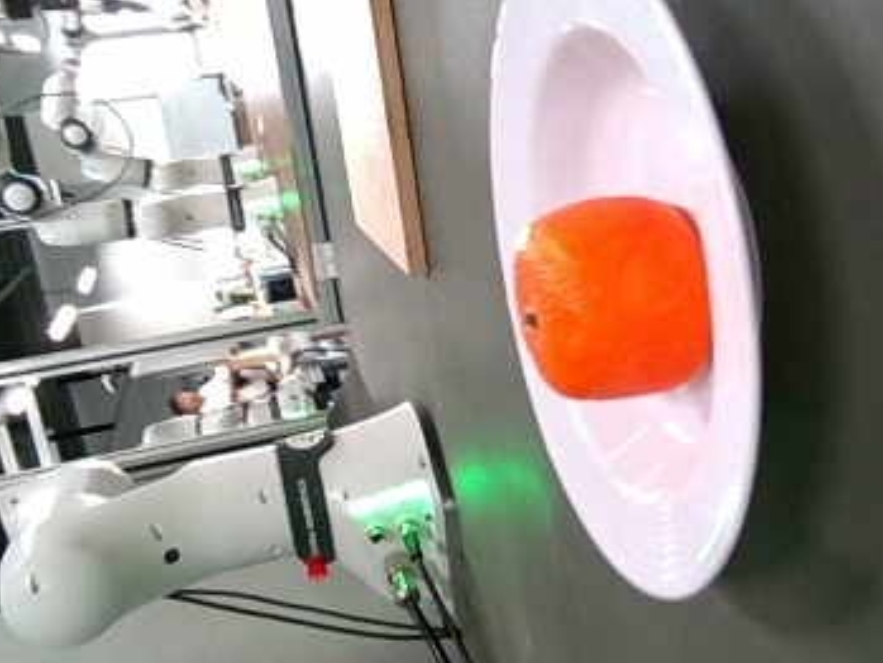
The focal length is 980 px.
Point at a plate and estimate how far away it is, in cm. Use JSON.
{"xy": [603, 107], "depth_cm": 35.4}
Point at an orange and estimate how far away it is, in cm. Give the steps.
Pixel: (613, 309)
Edges: (600, 198), (622, 397)
Size in the image = √((622 - 600)² + (397 - 198)²) = 200 px
Actual size ≈ 6.3 cm
Distance from the camera = focal length · actual size / size in the image = 980 · 6.3 / 200 = 30.9 cm
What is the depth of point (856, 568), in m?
0.264
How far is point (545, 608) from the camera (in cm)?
62.0
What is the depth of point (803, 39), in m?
0.246
